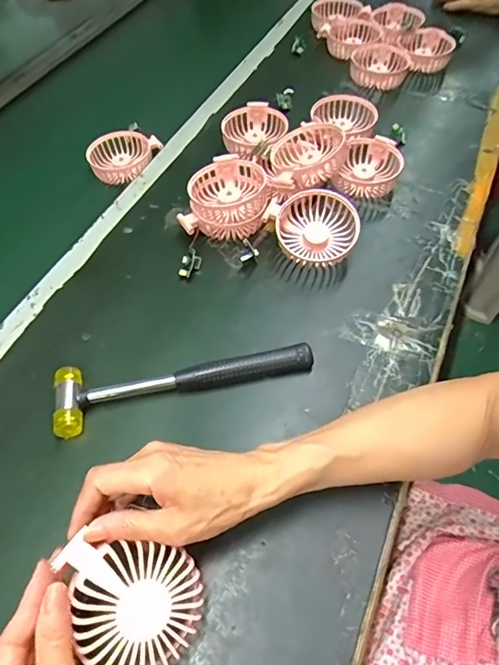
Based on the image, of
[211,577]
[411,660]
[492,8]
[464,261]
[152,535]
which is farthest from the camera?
[492,8]

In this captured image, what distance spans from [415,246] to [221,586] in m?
0.41

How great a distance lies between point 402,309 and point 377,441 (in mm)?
183

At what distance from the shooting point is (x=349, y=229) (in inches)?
20.81

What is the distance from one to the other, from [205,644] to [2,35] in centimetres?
131.7

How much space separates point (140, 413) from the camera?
42.9 cm

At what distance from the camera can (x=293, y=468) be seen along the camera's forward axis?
33.7 centimetres

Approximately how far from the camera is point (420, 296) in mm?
497

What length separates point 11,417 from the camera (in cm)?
43.3

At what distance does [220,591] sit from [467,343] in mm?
1096

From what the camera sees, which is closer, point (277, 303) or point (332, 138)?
point (277, 303)

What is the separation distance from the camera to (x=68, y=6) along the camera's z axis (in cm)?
111.6

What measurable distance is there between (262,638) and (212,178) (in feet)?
1.53

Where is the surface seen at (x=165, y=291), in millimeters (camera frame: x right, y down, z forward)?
(-93, -45, 518)

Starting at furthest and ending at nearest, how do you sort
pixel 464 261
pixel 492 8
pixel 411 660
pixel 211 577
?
pixel 492 8 → pixel 464 261 → pixel 411 660 → pixel 211 577

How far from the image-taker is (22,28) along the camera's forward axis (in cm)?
112.2

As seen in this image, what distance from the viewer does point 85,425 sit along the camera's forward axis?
42.5 centimetres

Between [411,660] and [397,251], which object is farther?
[397,251]

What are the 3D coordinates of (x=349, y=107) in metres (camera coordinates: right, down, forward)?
(0.143, -0.321, 0.668)

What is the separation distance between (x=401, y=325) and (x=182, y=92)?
36.94 inches

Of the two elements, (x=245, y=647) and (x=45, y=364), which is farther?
(x=45, y=364)

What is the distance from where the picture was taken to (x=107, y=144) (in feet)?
2.21

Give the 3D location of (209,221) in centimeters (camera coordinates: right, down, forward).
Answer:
(-4.6, -12.5, 52.9)
